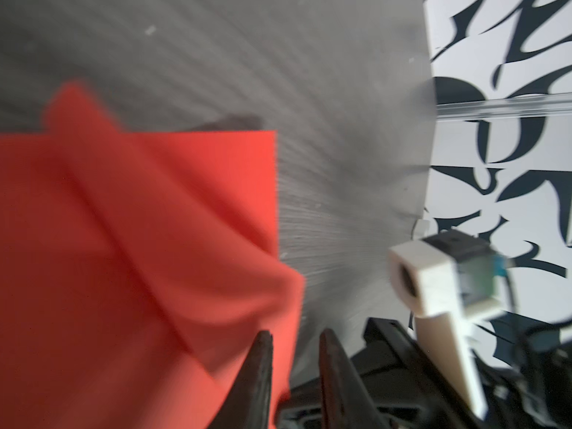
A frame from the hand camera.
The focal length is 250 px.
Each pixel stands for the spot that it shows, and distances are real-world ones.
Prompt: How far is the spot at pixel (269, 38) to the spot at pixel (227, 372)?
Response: 13.3 centimetres

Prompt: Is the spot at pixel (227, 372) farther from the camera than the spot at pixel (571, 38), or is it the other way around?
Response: the spot at pixel (571, 38)

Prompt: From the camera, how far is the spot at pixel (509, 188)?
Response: 60.2 centimetres

